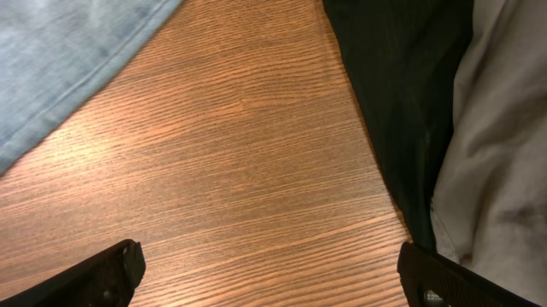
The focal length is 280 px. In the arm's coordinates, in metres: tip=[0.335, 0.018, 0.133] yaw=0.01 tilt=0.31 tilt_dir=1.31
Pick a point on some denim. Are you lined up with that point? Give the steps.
Denim: at (71, 39)
Spot straight below the gripper: (257, 170)
Gap right in the image ≈ -0.143 m
Gap up in the image ≈ 0.105 m
Image right, in the arm's axes = (cos(yaw), sin(yaw)) = (cos(0.01), sin(0.01)) = (1.000, 0.010)
Image up, in the arm's axes = (-sin(yaw), cos(yaw)) = (-0.010, 1.000)
Move = gap right * image right + gap up * image up = -0.143 * (1.000, 0.010) + 0.105 * (-0.010, 1.000) = (-0.144, 0.104) m
New position = tip + move = (0.335, 0.018) + (-0.144, 0.104) = (0.191, 0.122) m
Length of the move = sqrt((-0.144)^2 + 0.104^2) = 0.178 m
Lined up (within 0.02 m)? 0.178 >= 0.02, so no
